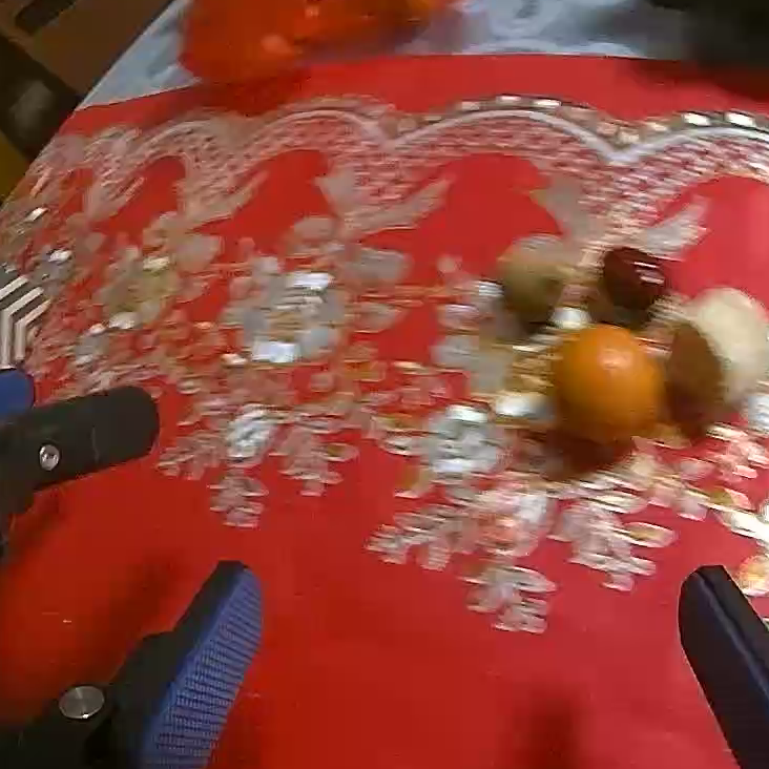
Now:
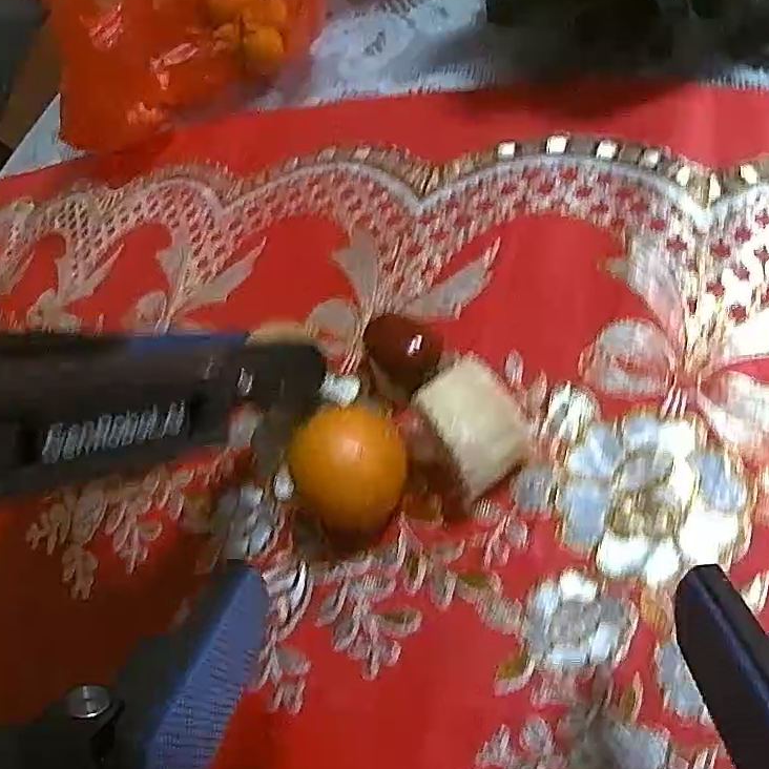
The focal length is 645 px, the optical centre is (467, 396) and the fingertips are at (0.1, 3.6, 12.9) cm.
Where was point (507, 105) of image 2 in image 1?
[686, 79]
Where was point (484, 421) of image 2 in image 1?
[744, 345]
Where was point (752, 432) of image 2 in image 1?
out of view
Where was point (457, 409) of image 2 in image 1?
[729, 329]
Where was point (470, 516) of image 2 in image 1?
[709, 437]
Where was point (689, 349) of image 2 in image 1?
out of view
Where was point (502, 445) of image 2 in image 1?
[754, 369]
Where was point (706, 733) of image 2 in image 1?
out of view
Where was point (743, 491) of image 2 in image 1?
out of view
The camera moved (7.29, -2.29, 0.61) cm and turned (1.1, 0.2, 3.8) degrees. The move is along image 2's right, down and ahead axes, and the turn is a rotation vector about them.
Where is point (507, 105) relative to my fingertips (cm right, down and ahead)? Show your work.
Match in image 1: (686, 79)
Lens distortion: too large to triangulate
Depth ~ 25.6 cm
Right of the camera ~ 1.7 cm
Down from the camera ~ -12.5 cm
From the fingertips = (right, down, depth) - fingertips = (1.7, -12.5, 25.6) - (0.1, 3.6, 12.9) = (1.6, -16.1, 12.7) cm
Is that point where the fingertips would close? no
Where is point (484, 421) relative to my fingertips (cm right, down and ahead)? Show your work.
Match in image 1: (744, 345)
Lens distortion: too large to triangulate
Depth ~ 16.1 cm
Right of the camera = (x - centre x) * depth / focal length = (484 - 467) * 16.1 / 645 = 0.4 cm
Down from the camera = (y - centre y) * depth / focal length = (421 - 396) * 16.1 / 645 = 0.6 cm
From the fingertips = (right, down, depth) - fingertips = (0.4, 0.6, 16.1) - (0.1, 3.6, 12.9) = (0.3, -3.0, 3.2) cm
Is that point where the fingertips would close? no
